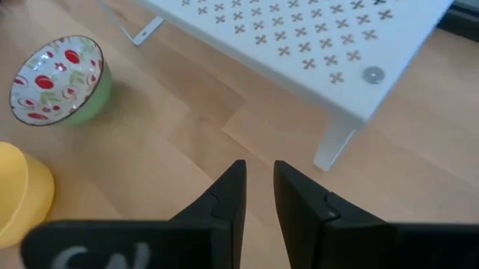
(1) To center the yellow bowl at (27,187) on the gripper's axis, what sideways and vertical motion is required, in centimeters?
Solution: left by 23.3, down by 8.5
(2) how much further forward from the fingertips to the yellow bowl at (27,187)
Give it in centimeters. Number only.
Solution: 12.4
